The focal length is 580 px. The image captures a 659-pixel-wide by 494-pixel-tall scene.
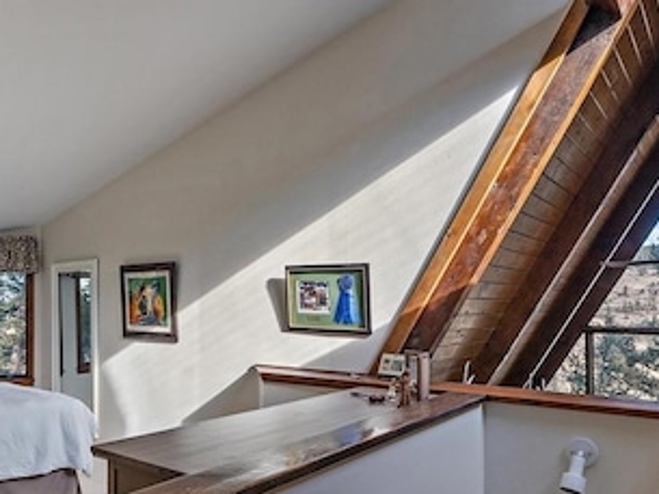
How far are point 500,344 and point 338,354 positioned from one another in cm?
141

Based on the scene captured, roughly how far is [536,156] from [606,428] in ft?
3.99

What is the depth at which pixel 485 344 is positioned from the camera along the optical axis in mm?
4010

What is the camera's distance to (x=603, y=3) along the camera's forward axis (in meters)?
2.55

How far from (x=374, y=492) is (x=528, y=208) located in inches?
78.5

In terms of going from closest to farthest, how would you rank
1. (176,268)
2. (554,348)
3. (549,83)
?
(549,83) < (176,268) < (554,348)

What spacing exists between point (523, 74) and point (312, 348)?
1768 millimetres

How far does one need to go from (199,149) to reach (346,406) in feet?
7.88

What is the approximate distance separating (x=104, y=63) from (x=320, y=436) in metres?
2.48

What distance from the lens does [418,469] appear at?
2038 millimetres

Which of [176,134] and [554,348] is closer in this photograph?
[176,134]

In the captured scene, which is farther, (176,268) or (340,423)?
(176,268)

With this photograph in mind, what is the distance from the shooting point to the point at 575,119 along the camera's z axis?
9.90ft

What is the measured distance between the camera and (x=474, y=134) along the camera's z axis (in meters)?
2.91

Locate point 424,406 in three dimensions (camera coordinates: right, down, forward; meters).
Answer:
(0.39, 0.66, 2.33)

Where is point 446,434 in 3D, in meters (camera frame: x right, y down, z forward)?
(0.47, 0.76, 2.27)

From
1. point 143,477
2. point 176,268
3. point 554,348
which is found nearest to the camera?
point 143,477

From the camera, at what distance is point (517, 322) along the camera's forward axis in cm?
395

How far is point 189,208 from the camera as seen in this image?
415 centimetres

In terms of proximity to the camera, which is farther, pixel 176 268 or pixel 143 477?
pixel 176 268

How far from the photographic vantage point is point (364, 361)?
3.15 metres

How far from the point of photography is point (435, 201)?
300 cm

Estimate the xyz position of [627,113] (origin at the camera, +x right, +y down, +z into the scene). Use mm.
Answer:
(1761, -758, 3675)
